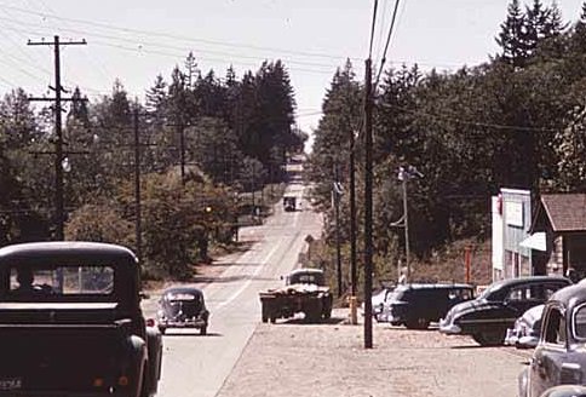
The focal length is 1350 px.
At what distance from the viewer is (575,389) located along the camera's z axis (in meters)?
10.5

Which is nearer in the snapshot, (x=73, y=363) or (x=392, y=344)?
(x=73, y=363)

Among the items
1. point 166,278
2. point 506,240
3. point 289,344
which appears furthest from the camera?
point 166,278

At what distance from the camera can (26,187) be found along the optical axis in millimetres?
74150

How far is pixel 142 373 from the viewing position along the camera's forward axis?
16.8 m

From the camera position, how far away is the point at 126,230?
238ft

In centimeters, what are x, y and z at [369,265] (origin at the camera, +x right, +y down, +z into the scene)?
(229, 200, 4026)

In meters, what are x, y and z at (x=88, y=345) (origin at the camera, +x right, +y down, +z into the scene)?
(-2.41, 1.74, 16.02)

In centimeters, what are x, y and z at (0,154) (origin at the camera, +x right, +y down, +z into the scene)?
(-1549, -234, 7212)

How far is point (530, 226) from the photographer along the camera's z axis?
56171 mm

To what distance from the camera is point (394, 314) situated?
4797 cm

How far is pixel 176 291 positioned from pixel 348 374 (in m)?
20.5

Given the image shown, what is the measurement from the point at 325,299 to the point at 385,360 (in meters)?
24.9

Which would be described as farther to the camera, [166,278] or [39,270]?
[166,278]

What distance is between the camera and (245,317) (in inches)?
2484

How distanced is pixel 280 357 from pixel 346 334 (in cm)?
1340

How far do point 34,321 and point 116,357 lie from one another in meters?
1.71

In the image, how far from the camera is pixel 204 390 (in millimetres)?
23716

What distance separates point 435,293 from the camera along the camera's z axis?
46.9m

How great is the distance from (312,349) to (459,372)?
36.5 feet

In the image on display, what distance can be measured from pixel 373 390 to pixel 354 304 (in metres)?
29.7

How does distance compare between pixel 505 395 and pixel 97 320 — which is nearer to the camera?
pixel 97 320

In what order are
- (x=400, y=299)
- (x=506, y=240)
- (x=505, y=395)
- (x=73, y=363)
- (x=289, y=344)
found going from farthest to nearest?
(x=506, y=240) → (x=400, y=299) → (x=289, y=344) → (x=505, y=395) → (x=73, y=363)
